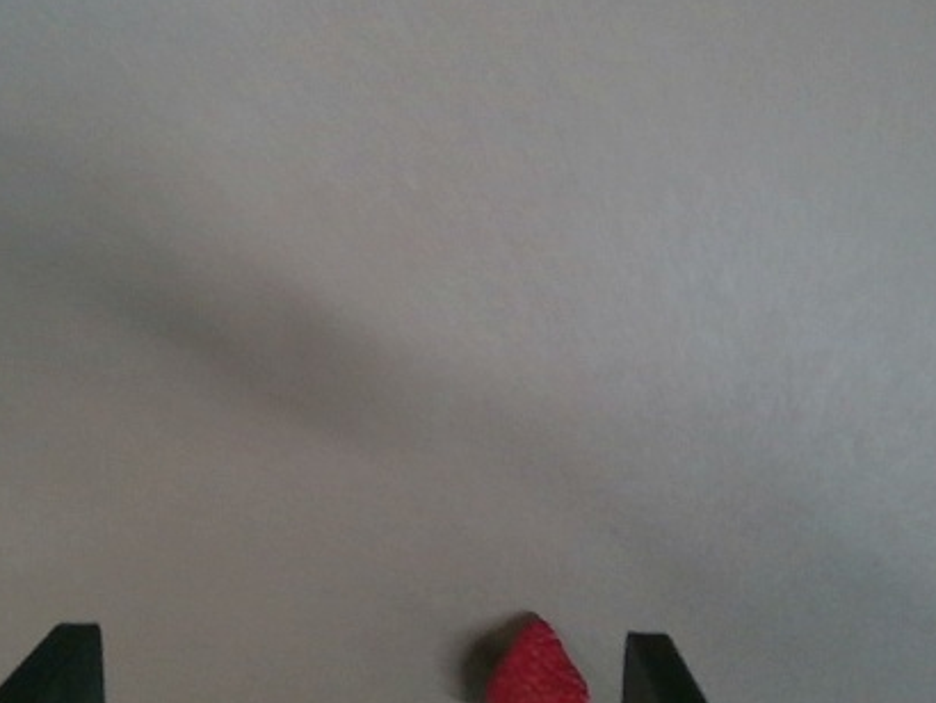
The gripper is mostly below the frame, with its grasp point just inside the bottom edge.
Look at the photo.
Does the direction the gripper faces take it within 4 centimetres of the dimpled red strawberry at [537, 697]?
Nope

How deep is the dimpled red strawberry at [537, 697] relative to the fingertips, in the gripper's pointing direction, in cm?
The dimpled red strawberry at [537, 697]: 9.1 centimetres.

